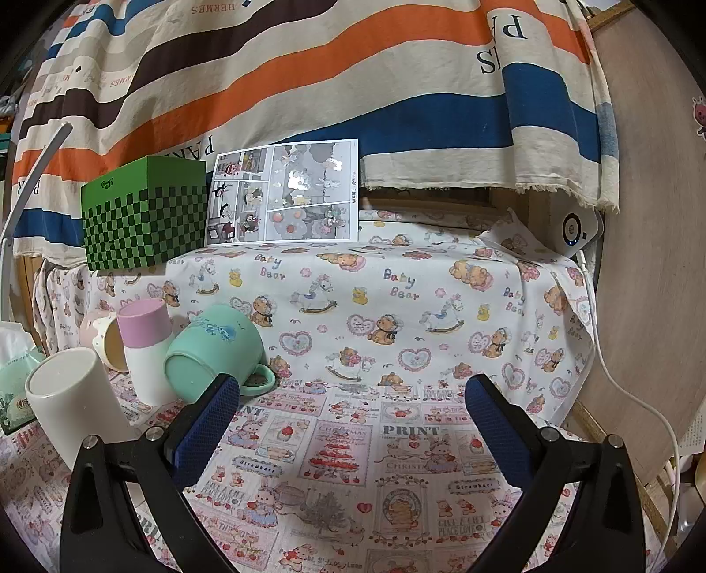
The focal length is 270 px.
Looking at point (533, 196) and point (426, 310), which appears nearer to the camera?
point (426, 310)

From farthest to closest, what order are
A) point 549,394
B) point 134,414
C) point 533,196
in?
1. point 533,196
2. point 549,394
3. point 134,414

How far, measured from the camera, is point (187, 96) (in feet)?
0.91

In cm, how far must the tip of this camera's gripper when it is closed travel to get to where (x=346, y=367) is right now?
17.6

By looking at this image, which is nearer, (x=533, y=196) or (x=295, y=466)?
(x=295, y=466)

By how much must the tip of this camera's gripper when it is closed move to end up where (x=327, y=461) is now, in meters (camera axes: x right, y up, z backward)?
(-0.023, -0.099, -0.066)

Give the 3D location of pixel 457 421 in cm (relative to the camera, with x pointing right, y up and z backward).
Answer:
(10.4, -12.4, -23.7)

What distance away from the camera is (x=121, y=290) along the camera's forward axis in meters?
0.28

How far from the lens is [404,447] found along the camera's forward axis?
0.21m

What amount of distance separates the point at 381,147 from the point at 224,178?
23.8 centimetres

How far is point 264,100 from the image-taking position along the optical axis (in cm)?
31.5

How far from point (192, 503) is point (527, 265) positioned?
376mm

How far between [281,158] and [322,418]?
1.139ft

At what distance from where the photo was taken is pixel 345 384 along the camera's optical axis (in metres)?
0.30

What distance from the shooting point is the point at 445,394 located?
0.925 ft

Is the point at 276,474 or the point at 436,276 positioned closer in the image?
the point at 276,474

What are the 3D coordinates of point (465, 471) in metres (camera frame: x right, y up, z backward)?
(0.092, -0.143, -0.175)

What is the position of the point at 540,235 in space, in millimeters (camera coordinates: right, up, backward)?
(275, 91, -322)

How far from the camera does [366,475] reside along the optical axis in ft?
0.59

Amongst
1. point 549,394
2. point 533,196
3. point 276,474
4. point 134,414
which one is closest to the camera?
point 276,474

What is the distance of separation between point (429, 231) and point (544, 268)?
161 millimetres

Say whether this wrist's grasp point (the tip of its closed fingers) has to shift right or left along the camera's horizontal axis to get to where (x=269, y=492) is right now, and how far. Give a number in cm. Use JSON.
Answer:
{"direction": "left", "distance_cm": 6.4}

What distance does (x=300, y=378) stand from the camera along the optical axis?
1.011 ft

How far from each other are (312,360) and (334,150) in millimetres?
289

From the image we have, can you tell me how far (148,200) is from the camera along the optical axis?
8.95 inches

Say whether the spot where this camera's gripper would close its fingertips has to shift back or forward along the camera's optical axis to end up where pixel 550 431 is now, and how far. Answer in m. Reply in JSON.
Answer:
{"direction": "back", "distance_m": 0.069}

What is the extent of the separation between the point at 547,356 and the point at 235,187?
1.602 ft
